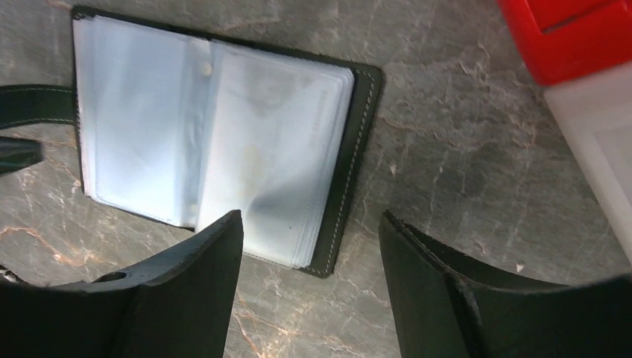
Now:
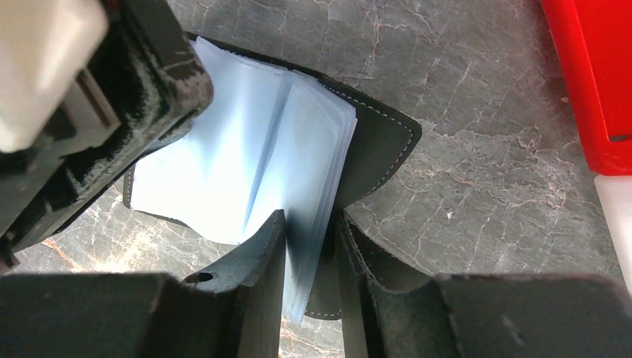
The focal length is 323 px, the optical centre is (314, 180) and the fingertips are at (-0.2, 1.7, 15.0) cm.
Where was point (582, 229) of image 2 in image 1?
[565, 171]
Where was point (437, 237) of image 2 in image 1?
[383, 197]
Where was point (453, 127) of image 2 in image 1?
[378, 62]
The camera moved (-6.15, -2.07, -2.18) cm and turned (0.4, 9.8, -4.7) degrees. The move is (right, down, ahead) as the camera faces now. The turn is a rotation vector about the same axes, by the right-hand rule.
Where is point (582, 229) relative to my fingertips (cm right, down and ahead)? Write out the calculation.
Same point in image 1: (565, 171)
Lens distortion: small
Corrected for the turn = (565, 171) rotated by (-0.4, -9.8, 4.7) degrees = (486, 190)
Parallax in x = 486 − 582 = -96 px
Pixels from centre = 486 − 314 = 172 px
Depth = (focal length × move right − pixels from centre × move ahead) ÷ parallax = (323 × (-6.15) − 172 × (-2.18)) ÷ (-96) = (-1986.45 − (-374.96)) ÷ (-96) = -1611.49 ÷ (-96) = 16.8 cm
Right of the camera ≈ 14.1 cm
Down from the camera ≈ 2.6 cm
Offset = (right, down, depth) − fingertips = (14.1, 2.6, 16.8) − (-0.2, 1.7, 15.0) = (14.3, 0.9, 1.8) cm
Between the fingers? no
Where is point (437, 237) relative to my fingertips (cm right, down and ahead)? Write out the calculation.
Same point in image 1: (383, 197)
Lens distortion: small
Corrected for the turn = (383, 197) rotated by (-0.4, -9.8, 4.7) degrees = (325, 202)
Parallax in x = 325 − 437 = -112 px
Pixels from centre = 325 − 314 = 11 px
Depth = (focal length × move right − pixels from centre × move ahead) ÷ parallax = (323 × (-6.15) − 11 × (-2.18)) ÷ (-112) = (-1986.45 − (-23.98)) ÷ (-112) = -1962.47 ÷ (-112) = 17.5 cm
Right of the camera = (x − centre x) × depth ÷ focal length = (437 − 314) × 17.5 ÷ 323 = 6.7 cm
Down from the camera = (y − centre y) × depth ÷ focal length = (237 − 180) × 17.5 ÷ 323 = 3.1 cm
Offset = (right, down, depth) − fingertips = (6.7, 3.1, 17.5) − (-0.2, 1.7, 15.0) = (6.9, 1.4, 2.5) cm
Between the fingers? no
